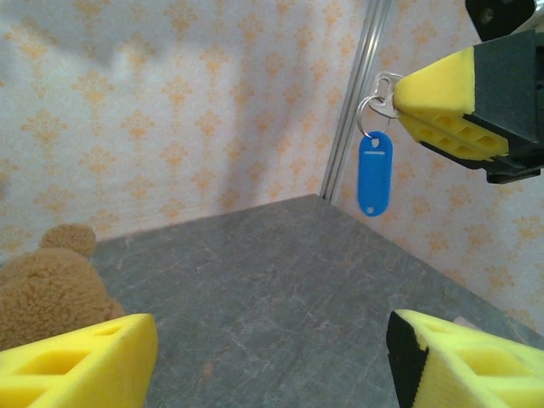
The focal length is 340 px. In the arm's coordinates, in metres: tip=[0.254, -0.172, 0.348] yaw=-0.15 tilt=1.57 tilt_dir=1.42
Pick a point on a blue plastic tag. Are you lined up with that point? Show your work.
Blue plastic tag: pixel (376, 149)
Spot straight below the gripper: below the image
Offset right in the image ≈ 0.053 m
Offset up in the image ≈ 0.111 m
Image right, in the arm's axes = (cos(yaw), sin(yaw)) = (cos(-0.15), sin(-0.15)) = (0.989, -0.149)
Image up, in the arm's axes = (-sin(yaw), cos(yaw)) = (0.149, 0.989)
Move = offset right × image right + offset up × image up = 0.053 × (0.989, -0.149) + 0.111 × (0.149, 0.989) = (0.069, 0.102) m
Target = tip + move = (0.254, -0.172) + (0.069, 0.102) = (0.323, -0.070) m
Distance to move = √(0.069² + 0.102²) = 0.123 m
Lined up (within 0.02 m)? 0.123 ≥ 0.02, so no
